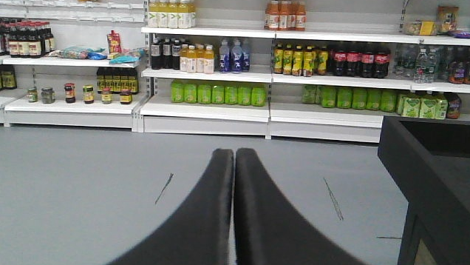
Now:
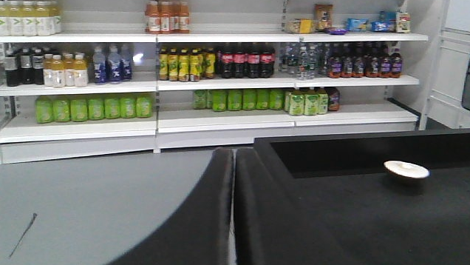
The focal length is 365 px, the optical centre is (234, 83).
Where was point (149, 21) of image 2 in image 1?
[269, 18]
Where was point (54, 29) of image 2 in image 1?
[190, 24]
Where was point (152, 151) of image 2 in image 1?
[264, 137]
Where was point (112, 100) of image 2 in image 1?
[232, 88]
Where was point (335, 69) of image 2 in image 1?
[457, 74]
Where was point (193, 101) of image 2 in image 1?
[303, 95]
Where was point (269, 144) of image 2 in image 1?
[397, 119]
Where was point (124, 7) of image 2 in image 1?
[247, 5]
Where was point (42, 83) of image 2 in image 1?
[178, 68]
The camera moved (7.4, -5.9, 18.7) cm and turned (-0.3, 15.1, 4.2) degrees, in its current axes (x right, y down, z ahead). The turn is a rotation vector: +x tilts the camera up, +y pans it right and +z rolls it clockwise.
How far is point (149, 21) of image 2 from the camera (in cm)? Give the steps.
In image 1: (269, 18)
Lens distortion: small
Corrected for the turn = (269, 18) rotated by (0.3, -15.1, -4.2) degrees = (167, 16)
Shift in x = 167 - 149 = 18 px
Pixels from centre = 167 - 234 = -67 px
Depth = (focal length × move right - pixels from centre × move ahead) / shift = (365 × 7.4 - (-67) × 18.7) / 18 = (2701 - (-1252.9)) / 18 = 3953.9 / 18 = 219.7 cm
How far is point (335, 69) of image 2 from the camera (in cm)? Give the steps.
In image 1: (457, 74)
Lens distortion: small
Corrected for the turn = (457, 74) rotated by (0.3, -15.1, -4.2) degrees = (340, 62)
Shift in y = 62 - 69 = -7 px, too small to triangulate
Depth by eye ≈ 244.9 cm
